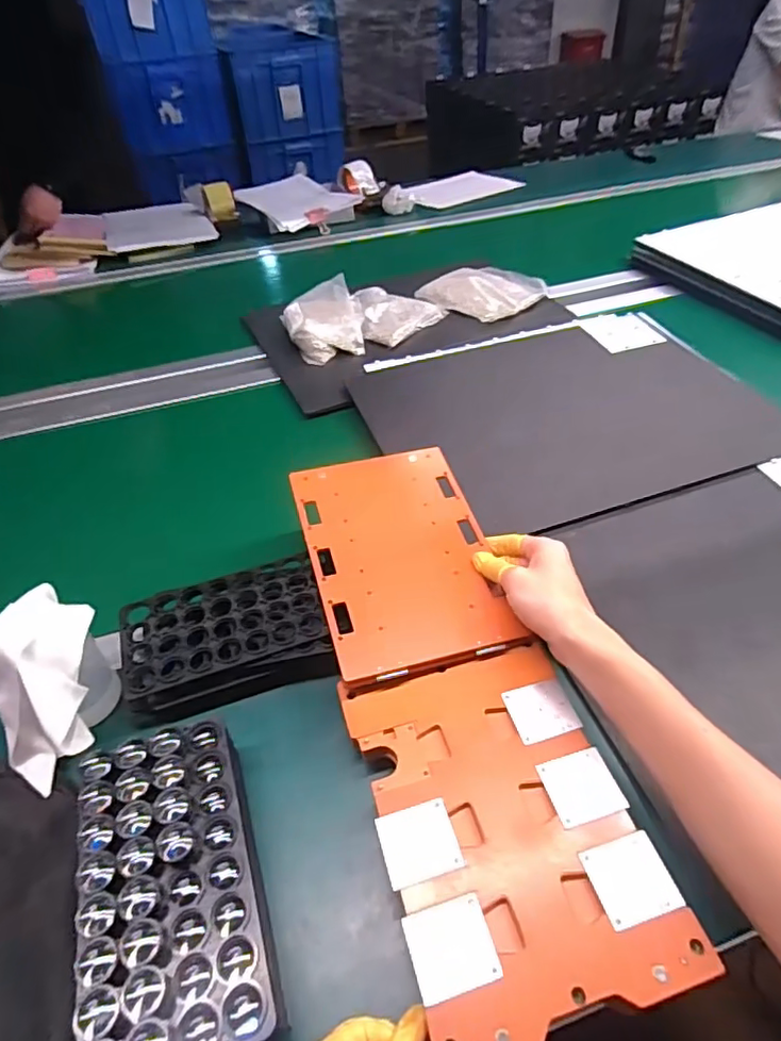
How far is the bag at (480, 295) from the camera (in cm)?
102.9
